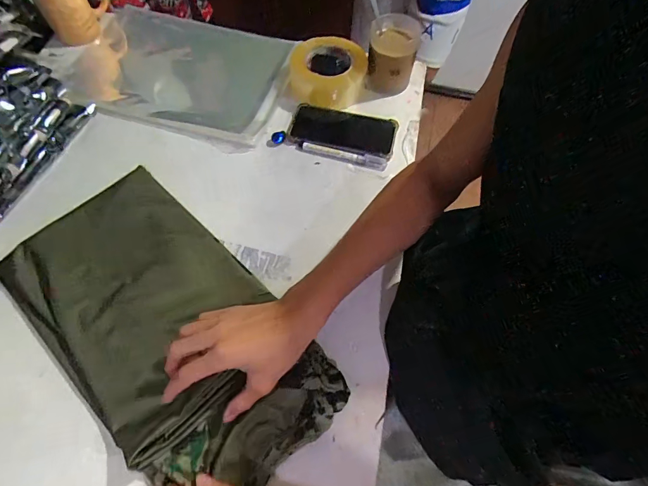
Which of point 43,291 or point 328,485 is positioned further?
point 43,291

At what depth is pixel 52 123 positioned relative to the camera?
558 mm

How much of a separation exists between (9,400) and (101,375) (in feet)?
0.361

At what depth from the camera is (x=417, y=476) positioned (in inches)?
17.55

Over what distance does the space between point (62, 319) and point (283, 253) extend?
0.273 m

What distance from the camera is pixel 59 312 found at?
1.472ft

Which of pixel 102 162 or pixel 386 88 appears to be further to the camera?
pixel 386 88

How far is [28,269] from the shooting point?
1.543ft

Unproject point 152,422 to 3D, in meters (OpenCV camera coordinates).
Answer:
(-0.170, 0.178, 0.373)

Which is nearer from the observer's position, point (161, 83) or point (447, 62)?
point (161, 83)

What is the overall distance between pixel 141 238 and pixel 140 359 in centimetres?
15.9

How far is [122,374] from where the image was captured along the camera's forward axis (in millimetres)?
407

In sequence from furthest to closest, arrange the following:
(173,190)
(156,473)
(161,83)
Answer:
(161,83), (173,190), (156,473)

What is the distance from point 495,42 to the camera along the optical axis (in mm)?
1198

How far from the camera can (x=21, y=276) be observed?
46.6 centimetres

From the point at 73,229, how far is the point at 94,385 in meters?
0.207

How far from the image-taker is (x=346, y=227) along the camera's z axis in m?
0.522

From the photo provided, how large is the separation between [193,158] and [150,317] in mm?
259

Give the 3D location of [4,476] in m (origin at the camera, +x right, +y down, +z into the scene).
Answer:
(-0.330, 0.242, 0.389)

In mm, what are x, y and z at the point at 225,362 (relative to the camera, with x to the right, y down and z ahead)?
(-92, 112, 351)

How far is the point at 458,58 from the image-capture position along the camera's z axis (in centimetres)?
120.3

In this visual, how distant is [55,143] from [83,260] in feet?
0.707

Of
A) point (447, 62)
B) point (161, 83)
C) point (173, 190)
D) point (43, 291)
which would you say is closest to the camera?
point (43, 291)
